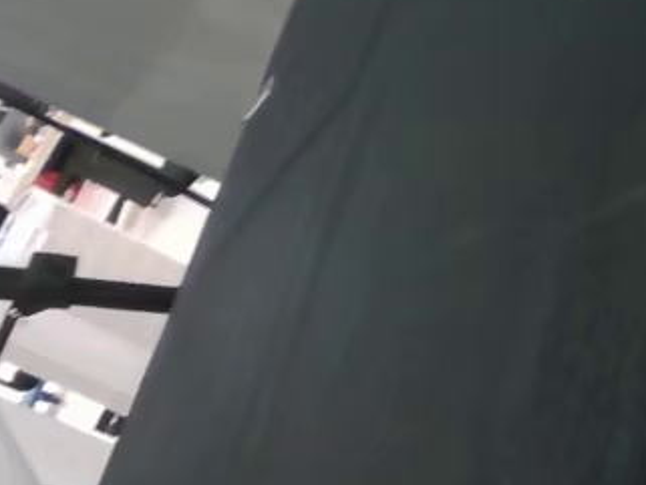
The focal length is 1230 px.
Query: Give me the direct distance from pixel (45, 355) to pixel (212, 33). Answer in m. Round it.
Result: About 1.30 m
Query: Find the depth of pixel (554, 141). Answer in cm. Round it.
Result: About 36 cm
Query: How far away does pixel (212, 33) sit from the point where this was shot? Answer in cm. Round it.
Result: About 186 cm
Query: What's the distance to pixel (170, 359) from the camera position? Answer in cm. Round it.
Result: About 71 cm
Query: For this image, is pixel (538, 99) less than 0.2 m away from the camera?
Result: No
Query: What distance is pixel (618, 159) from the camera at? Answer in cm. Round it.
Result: About 31 cm
